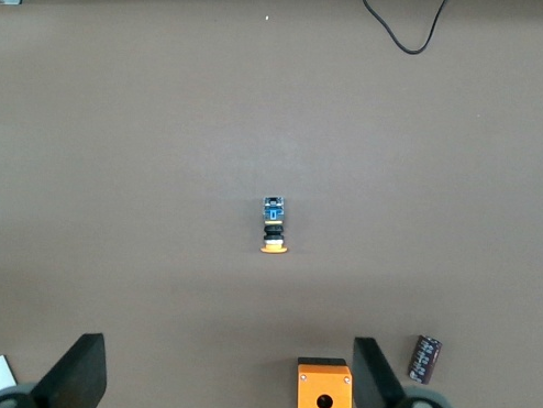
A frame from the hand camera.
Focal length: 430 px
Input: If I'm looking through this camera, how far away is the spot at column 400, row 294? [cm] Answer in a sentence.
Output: It's roughly 63.8 centimetres from the lens.
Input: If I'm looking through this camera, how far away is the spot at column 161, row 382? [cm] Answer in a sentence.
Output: It's roughly 65.4 centimetres from the lens.
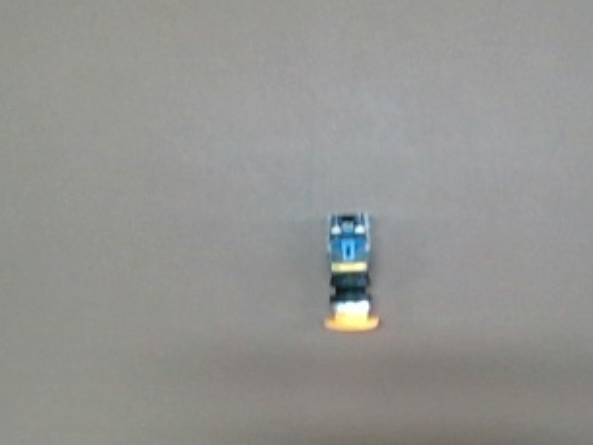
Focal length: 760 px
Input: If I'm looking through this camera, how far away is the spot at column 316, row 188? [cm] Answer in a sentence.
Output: It's roughly 55.6 centimetres from the lens.
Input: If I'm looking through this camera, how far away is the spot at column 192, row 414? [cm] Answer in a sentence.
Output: It's roughly 56.8 centimetres from the lens.
